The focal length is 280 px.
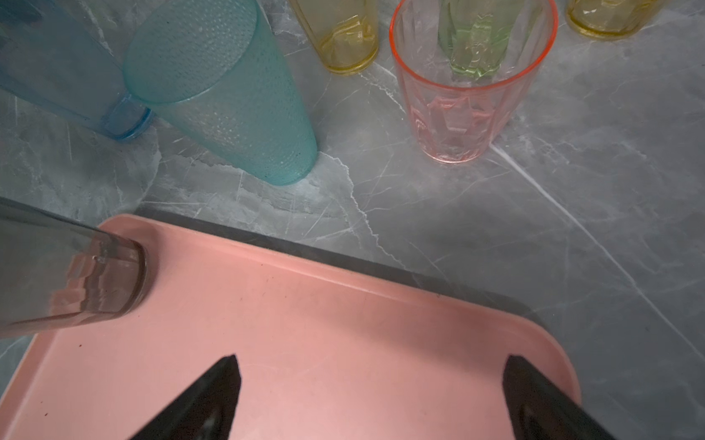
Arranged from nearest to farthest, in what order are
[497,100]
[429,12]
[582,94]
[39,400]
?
[497,100]
[429,12]
[582,94]
[39,400]

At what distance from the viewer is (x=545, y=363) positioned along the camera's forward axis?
0.529 ft

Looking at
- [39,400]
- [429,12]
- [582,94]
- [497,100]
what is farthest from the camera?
[39,400]

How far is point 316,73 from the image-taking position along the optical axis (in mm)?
279

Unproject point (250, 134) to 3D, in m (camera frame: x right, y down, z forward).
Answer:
(-0.060, -0.048, 0.170)

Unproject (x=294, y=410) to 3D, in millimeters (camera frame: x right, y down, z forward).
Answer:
(-37, 116, 190)

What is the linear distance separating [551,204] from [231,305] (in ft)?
0.80

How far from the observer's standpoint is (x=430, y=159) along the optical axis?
0.22 meters

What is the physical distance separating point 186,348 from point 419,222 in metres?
0.20

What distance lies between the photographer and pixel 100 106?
27.1 centimetres

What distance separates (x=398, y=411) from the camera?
17.5 centimetres

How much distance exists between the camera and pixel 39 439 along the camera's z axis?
0.749ft

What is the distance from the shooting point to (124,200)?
286 millimetres

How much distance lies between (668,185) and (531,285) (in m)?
0.11

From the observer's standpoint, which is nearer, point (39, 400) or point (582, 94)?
point (582, 94)

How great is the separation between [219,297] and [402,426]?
0.16 metres

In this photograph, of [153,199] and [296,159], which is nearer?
[296,159]

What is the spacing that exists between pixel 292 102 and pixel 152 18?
85mm

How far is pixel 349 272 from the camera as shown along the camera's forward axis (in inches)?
7.83

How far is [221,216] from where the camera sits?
0.832 feet

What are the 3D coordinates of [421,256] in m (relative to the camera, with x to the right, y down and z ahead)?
(0.051, 0.025, 0.201)

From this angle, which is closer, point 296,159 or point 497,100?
point 497,100

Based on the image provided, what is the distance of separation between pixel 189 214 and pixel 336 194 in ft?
0.45
